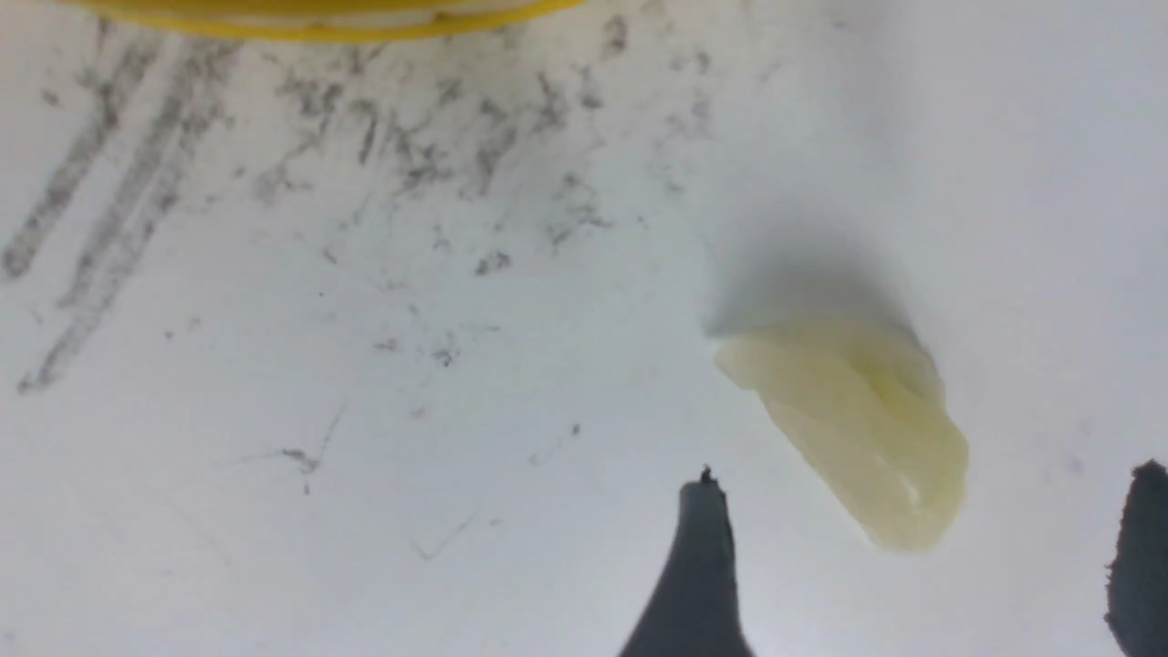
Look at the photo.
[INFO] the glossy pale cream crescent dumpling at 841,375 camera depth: 15.6 centimeters.
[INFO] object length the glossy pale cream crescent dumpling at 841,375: 4.7 centimeters.
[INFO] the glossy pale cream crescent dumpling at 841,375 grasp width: 3.3 centimeters.
